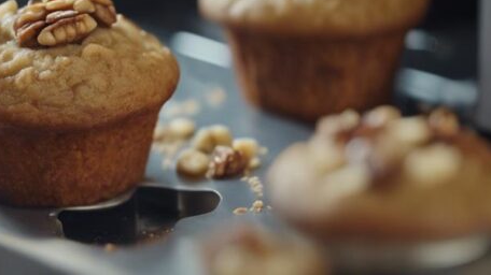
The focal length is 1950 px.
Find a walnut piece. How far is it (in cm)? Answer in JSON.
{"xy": [62, 16], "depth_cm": 58.5}
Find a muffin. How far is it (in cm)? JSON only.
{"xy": [397, 190], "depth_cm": 49.4}
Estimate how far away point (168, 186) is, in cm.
59.9
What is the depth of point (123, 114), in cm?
57.9
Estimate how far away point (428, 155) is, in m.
0.503
